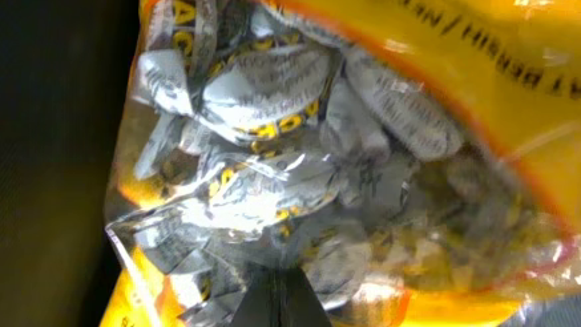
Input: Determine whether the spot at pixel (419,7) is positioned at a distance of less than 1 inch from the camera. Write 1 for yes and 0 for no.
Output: 0
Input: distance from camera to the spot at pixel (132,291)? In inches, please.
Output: ~4.1 inches
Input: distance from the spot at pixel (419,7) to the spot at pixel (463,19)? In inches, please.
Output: ~0.4 inches
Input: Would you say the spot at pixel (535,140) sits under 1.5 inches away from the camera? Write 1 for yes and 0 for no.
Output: 0
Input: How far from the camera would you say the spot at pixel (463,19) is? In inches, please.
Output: ~3.3 inches
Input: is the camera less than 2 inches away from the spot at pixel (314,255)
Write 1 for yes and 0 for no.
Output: 0
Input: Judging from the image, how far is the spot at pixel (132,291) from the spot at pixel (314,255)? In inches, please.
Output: ~1.8 inches
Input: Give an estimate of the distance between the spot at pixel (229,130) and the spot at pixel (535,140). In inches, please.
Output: ~2.3 inches
